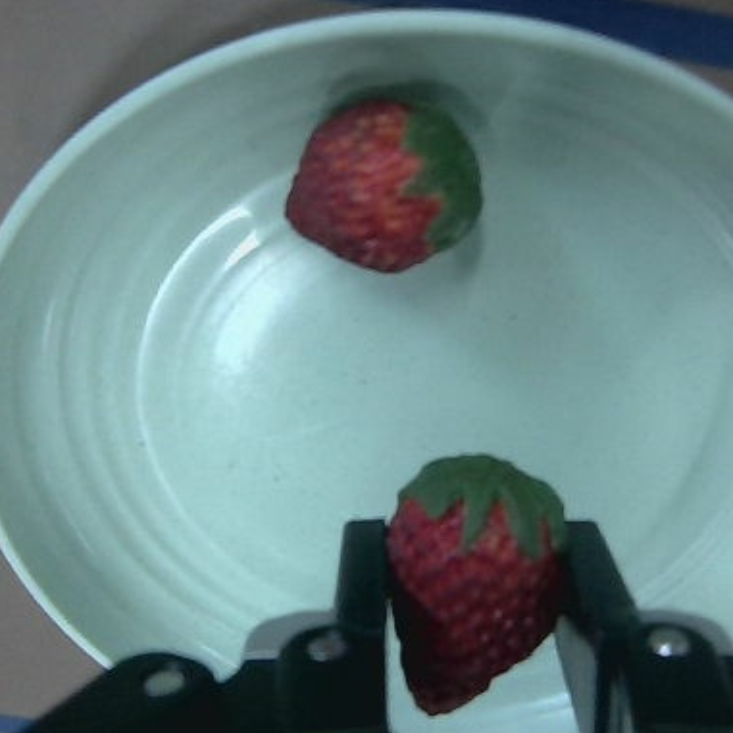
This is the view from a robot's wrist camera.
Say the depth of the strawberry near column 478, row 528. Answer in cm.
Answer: 12.8 cm
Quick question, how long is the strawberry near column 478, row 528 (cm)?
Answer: 3.5 cm
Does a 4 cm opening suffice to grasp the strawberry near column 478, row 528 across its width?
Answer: Yes
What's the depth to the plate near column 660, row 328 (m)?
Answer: 0.195 m
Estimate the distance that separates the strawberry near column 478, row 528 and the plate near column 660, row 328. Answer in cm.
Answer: 8.6 cm
